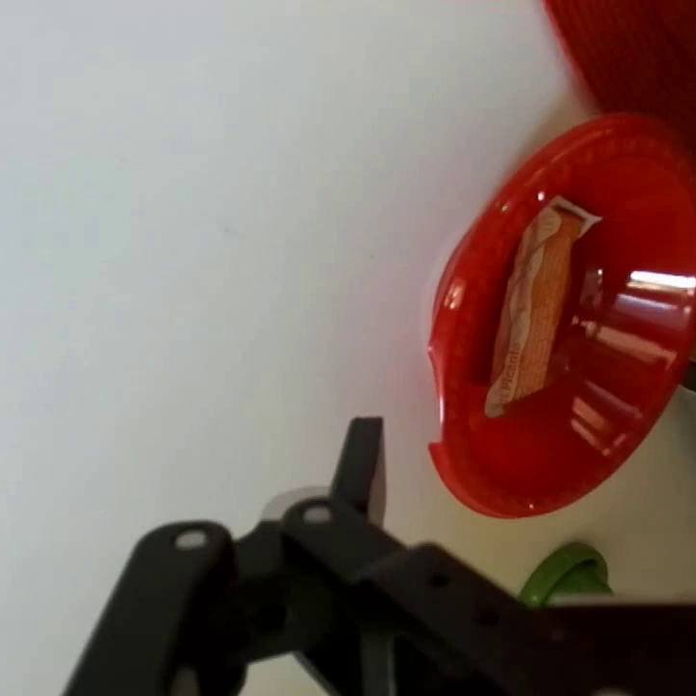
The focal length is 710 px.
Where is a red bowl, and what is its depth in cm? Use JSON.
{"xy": [523, 460], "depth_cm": 28.6}
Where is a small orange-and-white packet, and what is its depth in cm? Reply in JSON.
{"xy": [536, 291], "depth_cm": 27.4}
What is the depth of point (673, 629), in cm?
9.1
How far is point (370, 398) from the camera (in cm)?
25.3
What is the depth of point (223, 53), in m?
0.179
